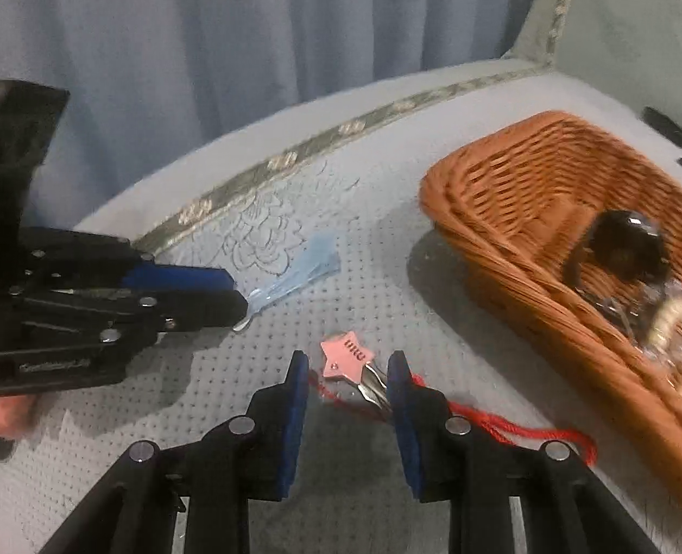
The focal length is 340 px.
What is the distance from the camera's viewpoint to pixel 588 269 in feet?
0.482

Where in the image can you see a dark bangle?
(623,250)

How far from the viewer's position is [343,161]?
0.263 metres

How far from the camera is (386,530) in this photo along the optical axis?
0.327 feet

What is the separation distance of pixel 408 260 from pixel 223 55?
389 mm

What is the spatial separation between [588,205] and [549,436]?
17.7 cm

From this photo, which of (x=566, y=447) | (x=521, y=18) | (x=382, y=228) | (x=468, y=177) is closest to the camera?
(x=566, y=447)

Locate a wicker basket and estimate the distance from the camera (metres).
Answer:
(504,184), 0.162 metres

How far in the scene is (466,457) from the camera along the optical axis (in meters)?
0.065

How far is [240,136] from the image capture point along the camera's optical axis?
33.9 cm

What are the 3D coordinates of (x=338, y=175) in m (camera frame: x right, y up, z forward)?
(-0.003, 0.078, 0.249)

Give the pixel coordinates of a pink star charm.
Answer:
(346, 361)

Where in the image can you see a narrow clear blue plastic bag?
[305,269]

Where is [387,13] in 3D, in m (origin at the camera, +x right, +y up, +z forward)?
(0.084, 0.502, 0.486)

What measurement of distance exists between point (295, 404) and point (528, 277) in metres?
0.083

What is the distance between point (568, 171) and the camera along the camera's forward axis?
199 millimetres

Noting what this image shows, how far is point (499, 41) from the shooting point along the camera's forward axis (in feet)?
2.453

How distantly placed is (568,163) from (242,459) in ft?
0.866

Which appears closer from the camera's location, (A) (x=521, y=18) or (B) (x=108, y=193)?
(B) (x=108, y=193)

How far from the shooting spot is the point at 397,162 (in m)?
0.257

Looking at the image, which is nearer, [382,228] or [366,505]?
[366,505]
